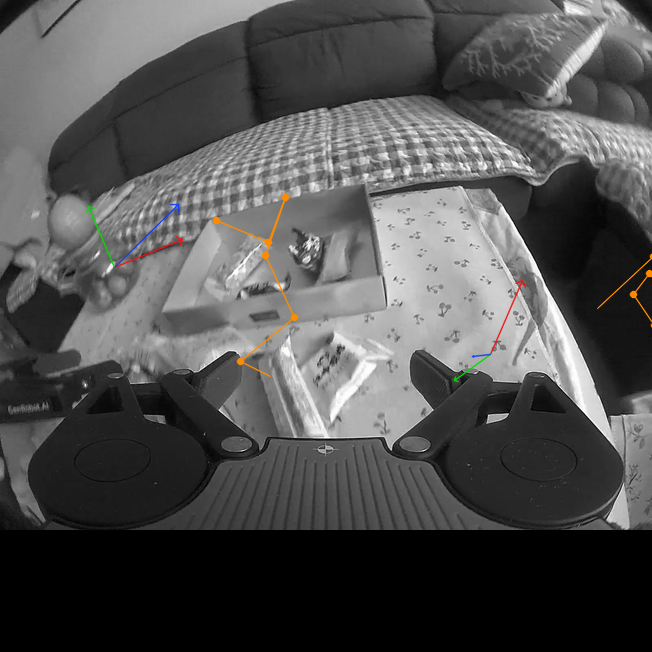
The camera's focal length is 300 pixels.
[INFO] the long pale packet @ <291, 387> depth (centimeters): 22.6
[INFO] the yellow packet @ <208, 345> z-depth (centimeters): 26.2
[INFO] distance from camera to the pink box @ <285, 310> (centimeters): 30.1
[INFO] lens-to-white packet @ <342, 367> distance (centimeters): 24.4
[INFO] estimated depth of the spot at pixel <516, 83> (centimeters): 43.4
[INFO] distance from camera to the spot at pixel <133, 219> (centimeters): 52.9
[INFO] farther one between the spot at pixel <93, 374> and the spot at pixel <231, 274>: spot at pixel <231, 274>
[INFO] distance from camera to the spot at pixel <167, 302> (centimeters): 32.6
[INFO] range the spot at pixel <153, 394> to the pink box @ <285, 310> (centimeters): 22.9
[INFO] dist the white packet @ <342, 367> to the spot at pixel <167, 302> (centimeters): 22.2
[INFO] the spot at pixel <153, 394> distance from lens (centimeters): 7.2
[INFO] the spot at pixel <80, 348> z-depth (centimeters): 39.6
